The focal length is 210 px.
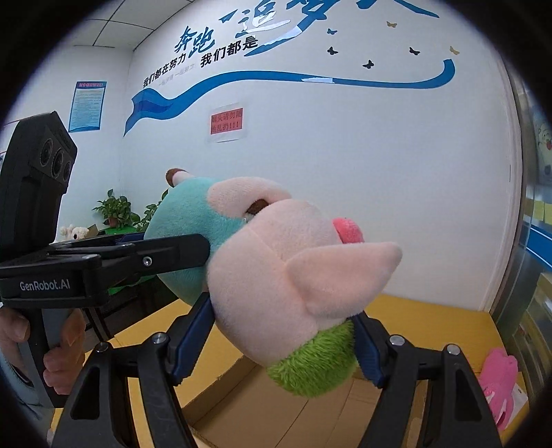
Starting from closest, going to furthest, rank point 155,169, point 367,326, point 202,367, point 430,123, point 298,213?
point 367,326, point 298,213, point 202,367, point 430,123, point 155,169

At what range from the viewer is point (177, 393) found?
0.371 metres

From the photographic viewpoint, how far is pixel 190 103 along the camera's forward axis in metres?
1.059

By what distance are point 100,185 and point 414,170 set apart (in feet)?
8.503

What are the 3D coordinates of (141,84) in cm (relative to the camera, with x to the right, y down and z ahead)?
(-128.1, -145.1, 127.2)

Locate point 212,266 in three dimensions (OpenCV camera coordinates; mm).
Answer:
(-33, 14, 105)

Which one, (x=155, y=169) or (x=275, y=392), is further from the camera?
(x=155, y=169)

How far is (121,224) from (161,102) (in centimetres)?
119.8

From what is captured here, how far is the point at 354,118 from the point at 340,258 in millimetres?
835

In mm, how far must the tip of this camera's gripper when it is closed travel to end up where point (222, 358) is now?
507

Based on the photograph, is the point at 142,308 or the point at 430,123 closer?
the point at 430,123

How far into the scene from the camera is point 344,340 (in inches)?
3.52

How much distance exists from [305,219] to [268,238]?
2.3cm

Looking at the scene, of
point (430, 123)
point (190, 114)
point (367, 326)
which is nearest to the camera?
point (367, 326)

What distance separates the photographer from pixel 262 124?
897mm

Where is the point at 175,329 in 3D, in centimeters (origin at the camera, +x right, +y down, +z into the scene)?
(-4.5, 4.0, 7.9)

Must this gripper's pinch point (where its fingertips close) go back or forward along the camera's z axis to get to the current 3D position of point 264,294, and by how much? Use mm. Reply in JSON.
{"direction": "back", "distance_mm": 38}

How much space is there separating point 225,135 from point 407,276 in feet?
3.648

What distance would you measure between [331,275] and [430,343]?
0.727m

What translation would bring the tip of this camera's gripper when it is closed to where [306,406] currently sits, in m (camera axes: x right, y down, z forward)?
(0.065, 0.346, 0.239)

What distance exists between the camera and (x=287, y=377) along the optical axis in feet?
0.280

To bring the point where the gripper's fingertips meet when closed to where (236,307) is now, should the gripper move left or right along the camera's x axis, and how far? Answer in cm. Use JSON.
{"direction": "left", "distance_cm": 2.0}

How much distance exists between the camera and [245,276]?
95mm

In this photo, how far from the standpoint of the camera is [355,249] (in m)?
0.084

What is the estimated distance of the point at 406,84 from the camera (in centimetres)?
55.0

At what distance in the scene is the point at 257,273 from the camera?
9.4 centimetres

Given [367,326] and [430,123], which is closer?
[367,326]
